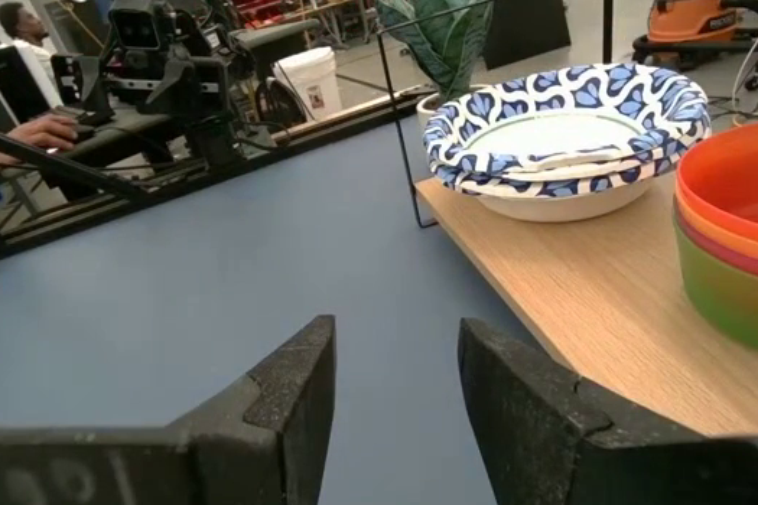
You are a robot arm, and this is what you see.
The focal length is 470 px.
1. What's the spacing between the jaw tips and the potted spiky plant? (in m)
0.450
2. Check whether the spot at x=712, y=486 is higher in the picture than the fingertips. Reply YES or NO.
NO
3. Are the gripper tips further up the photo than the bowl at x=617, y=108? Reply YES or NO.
NO
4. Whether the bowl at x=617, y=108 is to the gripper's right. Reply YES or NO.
YES
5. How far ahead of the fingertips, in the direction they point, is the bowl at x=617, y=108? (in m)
0.262
